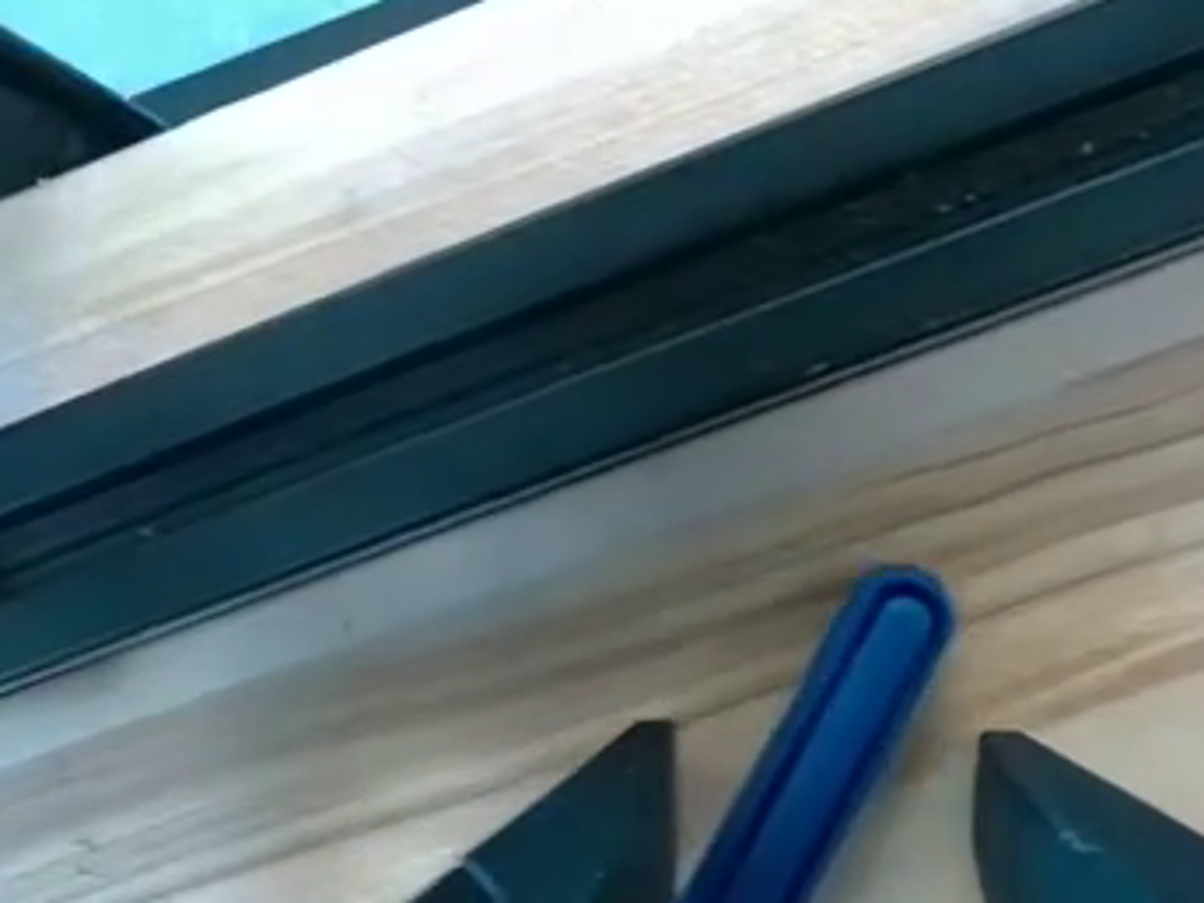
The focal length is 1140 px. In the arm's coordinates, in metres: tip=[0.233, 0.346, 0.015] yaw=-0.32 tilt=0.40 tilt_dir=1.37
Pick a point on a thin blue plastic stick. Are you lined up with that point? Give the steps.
Thin blue plastic stick: pixel (806, 785)
Where the gripper would land: (829, 798)
Offset right in the image: about -0.003 m
Offset up in the image: about 0.001 m
Image right, in the arm's axes = (cos(yaw), sin(yaw)) = (cos(-0.32), sin(-0.32)) = (0.949, -0.315)
Image up, in the arm's axes = (-sin(yaw), cos(yaw)) = (0.315, 0.949)
Move = offset right * image right + offset up * image up = -0.003 * (0.949, -0.315) + 0.001 * (0.315, 0.949) = (-0.003, 0.002) m
Target = tip + move = (0.233, 0.346) + (-0.003, 0.002) = (0.230, 0.348) m
Distance to move = sqrt((-0.003)^2 + 0.002^2) = 0.004 m
Lined up (within 0.02 m)? 0.004 < 0.02, so yes
